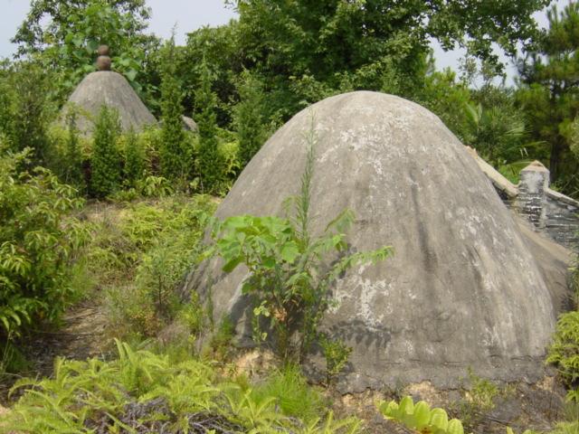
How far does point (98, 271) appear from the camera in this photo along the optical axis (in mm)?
7797

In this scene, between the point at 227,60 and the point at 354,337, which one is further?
the point at 227,60

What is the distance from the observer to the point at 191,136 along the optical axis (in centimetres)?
1187

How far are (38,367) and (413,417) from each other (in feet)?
10.9

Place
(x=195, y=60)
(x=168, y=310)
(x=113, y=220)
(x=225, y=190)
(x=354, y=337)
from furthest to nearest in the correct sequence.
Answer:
(x=195, y=60), (x=225, y=190), (x=113, y=220), (x=168, y=310), (x=354, y=337)

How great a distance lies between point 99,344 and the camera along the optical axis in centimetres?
563

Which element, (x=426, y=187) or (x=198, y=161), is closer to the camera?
(x=426, y=187)

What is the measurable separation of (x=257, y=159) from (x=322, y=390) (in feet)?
8.15

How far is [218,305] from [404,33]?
13002mm

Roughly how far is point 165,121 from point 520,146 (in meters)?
14.0

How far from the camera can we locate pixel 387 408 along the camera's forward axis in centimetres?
348

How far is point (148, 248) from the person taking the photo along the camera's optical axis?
8.74m

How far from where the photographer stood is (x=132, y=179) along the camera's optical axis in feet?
36.3

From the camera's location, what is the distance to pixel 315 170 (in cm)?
529

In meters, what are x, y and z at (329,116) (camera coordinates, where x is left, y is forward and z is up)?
(-0.36, 5.57, 0.90)

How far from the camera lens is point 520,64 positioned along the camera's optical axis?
2223 cm

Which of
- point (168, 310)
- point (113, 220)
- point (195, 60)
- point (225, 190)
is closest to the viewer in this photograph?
point (168, 310)

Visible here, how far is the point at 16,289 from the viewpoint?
16.9 ft

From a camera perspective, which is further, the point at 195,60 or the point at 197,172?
the point at 195,60

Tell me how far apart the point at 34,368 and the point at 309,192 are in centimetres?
272

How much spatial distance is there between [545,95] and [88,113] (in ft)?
54.7

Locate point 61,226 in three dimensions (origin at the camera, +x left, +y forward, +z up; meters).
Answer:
(2.62, 7.19, -0.11)

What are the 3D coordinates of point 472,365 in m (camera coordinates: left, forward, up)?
(-1.34, 4.56, -1.09)
